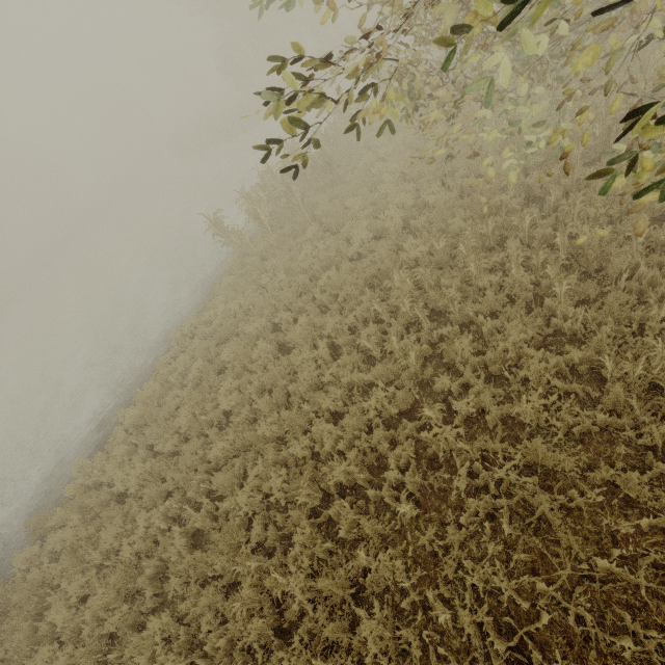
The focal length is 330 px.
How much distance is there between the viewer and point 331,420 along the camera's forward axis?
6.53 meters

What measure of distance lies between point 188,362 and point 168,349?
2.47 meters

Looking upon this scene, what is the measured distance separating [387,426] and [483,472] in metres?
1.79

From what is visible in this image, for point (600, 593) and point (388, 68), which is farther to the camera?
point (388, 68)

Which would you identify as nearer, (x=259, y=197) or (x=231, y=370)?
(x=231, y=370)

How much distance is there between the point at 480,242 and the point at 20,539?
47.6ft

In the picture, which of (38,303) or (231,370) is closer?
(231,370)

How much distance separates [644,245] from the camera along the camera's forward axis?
17.5 ft

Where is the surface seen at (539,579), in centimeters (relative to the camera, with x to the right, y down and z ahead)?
(218, 260, 350)

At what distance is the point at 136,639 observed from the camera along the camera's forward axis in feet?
18.2

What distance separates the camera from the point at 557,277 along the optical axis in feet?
17.2

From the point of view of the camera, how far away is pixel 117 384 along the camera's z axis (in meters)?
12.2

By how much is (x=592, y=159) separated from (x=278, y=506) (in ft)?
31.9

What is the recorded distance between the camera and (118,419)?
1018 cm

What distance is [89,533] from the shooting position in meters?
7.35

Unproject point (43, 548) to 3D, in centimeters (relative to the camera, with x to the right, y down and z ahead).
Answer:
(-715, 533, 822)

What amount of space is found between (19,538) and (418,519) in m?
11.6

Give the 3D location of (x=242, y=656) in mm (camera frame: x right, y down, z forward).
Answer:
(-1267, 4563, 4688)

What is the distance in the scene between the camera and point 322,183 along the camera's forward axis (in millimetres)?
12430

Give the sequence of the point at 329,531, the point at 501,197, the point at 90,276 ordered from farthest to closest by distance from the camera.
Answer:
the point at 90,276 > the point at 501,197 > the point at 329,531

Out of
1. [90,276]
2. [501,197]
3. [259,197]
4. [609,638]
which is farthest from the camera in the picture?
[90,276]

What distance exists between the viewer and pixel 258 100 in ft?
86.6

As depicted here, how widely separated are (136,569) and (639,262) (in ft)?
33.9
